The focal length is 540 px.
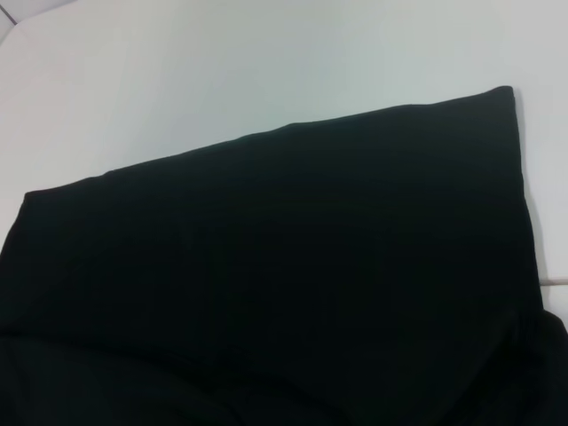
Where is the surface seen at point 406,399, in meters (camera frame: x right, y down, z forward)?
(0.070, 0.111, 0.325)

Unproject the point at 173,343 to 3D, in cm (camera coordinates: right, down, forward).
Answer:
(-9.0, 10.0, 41.9)

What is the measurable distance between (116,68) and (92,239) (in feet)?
0.963

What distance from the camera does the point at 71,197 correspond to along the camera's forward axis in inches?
23.15

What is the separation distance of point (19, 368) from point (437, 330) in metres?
0.354

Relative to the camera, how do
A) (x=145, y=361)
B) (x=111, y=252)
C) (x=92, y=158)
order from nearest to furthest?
1. (x=145, y=361)
2. (x=111, y=252)
3. (x=92, y=158)

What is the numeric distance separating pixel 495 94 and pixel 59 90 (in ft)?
1.935

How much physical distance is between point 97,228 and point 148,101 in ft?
0.604

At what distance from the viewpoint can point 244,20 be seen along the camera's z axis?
663mm

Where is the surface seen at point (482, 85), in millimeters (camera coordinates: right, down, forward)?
(161, -108, 454)

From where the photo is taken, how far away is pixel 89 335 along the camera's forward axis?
0.459 metres

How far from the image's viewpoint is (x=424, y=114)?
1.499 feet

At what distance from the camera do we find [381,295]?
1.222 ft

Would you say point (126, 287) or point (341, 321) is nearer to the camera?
point (341, 321)

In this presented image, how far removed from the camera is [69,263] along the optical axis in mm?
526

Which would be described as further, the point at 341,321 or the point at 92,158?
the point at 92,158

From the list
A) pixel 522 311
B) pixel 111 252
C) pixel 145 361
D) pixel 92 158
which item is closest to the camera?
pixel 522 311

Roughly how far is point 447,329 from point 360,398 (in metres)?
0.069

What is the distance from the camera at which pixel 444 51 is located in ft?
1.626

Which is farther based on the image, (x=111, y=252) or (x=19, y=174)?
(x=19, y=174)

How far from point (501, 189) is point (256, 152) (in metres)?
0.226

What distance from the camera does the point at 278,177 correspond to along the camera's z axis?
0.480m

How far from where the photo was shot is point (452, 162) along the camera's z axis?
41.5 cm
